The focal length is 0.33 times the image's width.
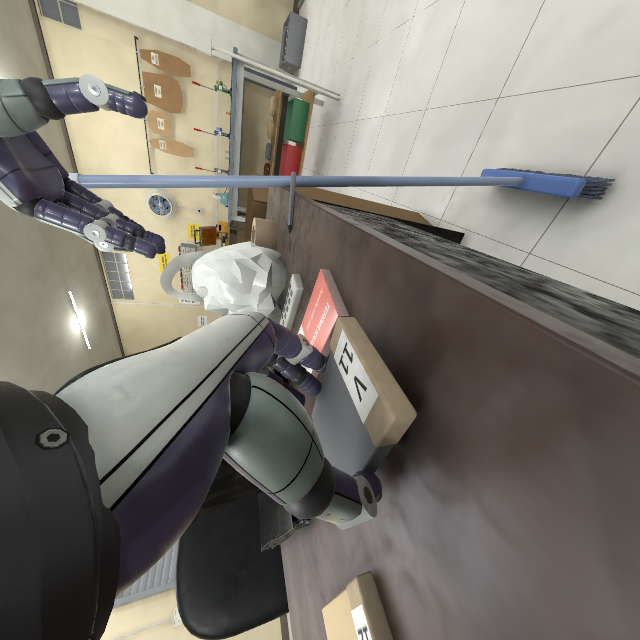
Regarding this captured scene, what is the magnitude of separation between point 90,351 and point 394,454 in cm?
590.5

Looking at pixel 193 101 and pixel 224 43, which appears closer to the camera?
pixel 224 43

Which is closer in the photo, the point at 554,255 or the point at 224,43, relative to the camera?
the point at 554,255

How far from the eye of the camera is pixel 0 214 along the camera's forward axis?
253.9 cm

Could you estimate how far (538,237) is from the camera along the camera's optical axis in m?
0.707

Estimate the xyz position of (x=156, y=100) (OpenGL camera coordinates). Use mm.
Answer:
(-2366, 3176, -3507)

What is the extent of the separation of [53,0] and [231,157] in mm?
3493

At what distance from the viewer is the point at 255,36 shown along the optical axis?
339.3 cm

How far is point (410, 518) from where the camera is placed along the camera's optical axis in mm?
141

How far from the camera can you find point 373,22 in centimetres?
158.5

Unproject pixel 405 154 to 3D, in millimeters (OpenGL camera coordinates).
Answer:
(443, 857, -1256)

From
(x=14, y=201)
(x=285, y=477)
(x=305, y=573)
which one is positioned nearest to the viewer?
(x=285, y=477)

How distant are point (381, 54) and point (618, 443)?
2.207 metres

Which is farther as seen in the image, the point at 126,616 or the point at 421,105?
the point at 126,616

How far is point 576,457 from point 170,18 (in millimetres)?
5326

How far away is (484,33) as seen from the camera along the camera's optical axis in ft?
2.882

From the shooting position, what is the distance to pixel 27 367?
2953mm

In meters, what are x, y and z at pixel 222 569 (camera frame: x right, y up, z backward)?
(-0.295, -0.756, -0.734)

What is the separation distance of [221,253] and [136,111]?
261mm

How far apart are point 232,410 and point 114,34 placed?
5.448 m

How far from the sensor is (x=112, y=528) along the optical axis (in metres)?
0.041

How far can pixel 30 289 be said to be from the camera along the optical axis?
2960 millimetres

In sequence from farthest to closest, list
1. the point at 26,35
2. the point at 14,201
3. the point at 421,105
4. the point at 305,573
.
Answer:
the point at 26,35 → the point at 421,105 → the point at 305,573 → the point at 14,201
